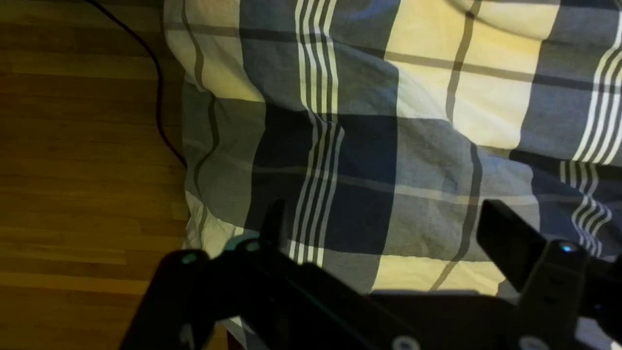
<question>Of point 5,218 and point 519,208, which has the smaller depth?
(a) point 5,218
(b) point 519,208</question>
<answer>b</answer>
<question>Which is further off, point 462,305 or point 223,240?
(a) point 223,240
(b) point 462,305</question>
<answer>a</answer>
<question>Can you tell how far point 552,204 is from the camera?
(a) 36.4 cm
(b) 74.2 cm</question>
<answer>a</answer>
